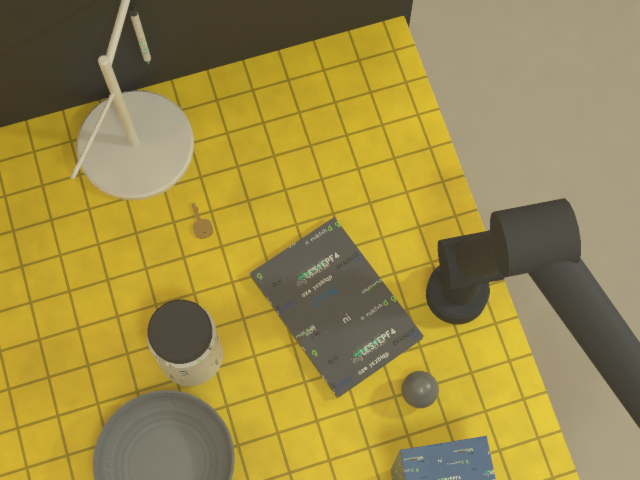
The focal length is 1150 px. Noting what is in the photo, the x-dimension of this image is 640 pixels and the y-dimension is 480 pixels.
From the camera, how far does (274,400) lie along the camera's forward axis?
1437 millimetres

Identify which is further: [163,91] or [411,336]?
[163,91]

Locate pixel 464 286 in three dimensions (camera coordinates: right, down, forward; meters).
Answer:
(0.166, 0.054, 1.324)

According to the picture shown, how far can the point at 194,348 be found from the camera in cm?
132.2

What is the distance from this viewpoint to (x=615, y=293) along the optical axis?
2.407 meters

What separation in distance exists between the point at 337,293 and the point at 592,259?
1.112 m

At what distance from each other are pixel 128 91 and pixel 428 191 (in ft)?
1.401

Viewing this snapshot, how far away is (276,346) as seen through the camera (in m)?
1.458

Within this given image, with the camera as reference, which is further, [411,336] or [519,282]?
[519,282]

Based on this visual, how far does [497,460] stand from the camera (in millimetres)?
1414

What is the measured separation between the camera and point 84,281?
148.5 cm

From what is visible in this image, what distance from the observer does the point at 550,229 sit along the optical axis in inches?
39.21

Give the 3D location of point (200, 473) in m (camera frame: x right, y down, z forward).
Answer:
(-0.146, 0.285, 1.404)

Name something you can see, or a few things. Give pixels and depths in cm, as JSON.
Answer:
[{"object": "key", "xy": [201, 225], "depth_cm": 150.6}, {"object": "jar", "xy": [185, 342], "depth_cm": 132.4}]

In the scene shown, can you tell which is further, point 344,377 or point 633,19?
point 633,19

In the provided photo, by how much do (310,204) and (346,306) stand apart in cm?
15.1

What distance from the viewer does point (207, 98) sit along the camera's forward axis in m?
1.568

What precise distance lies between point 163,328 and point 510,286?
1.228 meters
